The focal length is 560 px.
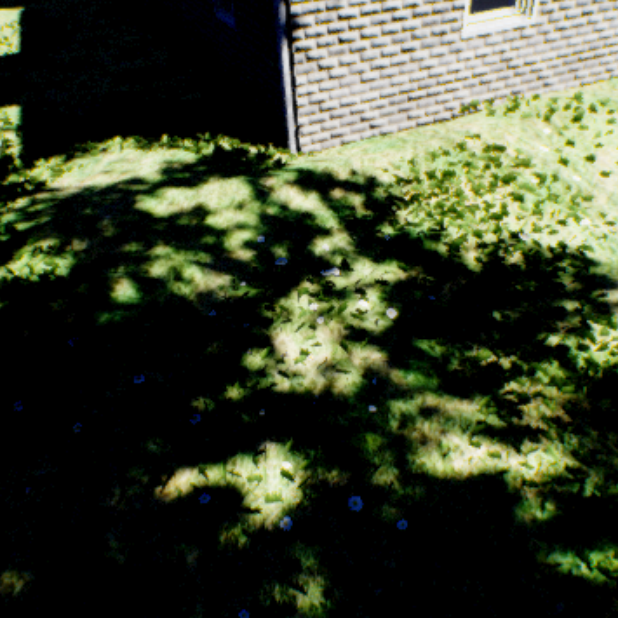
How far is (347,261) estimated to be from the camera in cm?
460

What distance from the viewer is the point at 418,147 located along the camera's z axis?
19.4 feet

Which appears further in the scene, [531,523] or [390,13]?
[390,13]

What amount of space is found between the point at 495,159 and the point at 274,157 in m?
2.37

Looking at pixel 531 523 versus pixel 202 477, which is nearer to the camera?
pixel 531 523

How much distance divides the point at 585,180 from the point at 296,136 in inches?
121

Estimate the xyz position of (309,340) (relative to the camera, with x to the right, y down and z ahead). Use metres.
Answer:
(0.00, 0.22, 4.20)

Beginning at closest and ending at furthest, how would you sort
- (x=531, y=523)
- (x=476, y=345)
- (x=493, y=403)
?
(x=531, y=523) → (x=493, y=403) → (x=476, y=345)

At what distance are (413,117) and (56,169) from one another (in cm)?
437

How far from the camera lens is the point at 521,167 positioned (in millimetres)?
5538

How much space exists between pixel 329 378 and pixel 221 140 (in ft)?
11.9

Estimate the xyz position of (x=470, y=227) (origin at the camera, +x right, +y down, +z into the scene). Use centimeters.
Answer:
(144, -74, 496)

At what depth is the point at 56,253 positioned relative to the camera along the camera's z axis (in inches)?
185

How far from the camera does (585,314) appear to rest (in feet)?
13.8

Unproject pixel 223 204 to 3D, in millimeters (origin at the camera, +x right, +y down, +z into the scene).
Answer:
(-787, -975, 5074)

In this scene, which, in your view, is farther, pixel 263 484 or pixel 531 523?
pixel 263 484

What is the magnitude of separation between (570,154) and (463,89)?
1713 mm

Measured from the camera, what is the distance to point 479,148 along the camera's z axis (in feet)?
19.0

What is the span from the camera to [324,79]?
5.98m

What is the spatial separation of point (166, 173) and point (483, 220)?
325cm

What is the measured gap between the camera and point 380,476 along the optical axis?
3372 millimetres

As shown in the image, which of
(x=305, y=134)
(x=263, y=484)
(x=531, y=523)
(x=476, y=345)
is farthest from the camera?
(x=305, y=134)

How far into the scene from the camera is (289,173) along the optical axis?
551 centimetres
